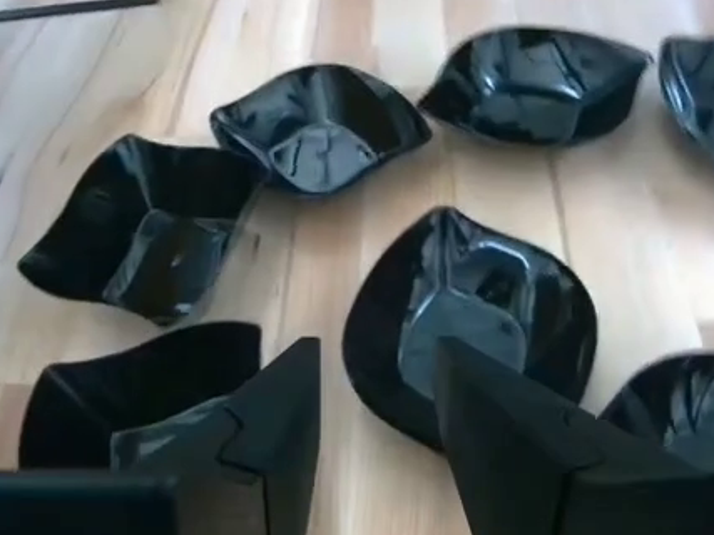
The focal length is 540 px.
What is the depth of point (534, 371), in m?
0.196
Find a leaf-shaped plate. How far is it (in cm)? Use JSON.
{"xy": [472, 315], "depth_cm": 22.0}
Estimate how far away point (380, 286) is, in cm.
21.5
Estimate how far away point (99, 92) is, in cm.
34.7
